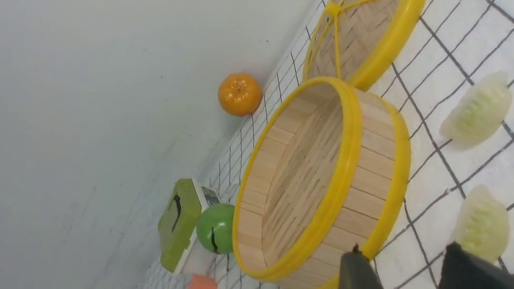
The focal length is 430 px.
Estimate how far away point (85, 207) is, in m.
1.04
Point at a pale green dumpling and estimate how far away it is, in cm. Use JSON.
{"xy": [470, 125], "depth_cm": 29.8}
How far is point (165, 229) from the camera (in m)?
0.77
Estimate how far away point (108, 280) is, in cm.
124.8
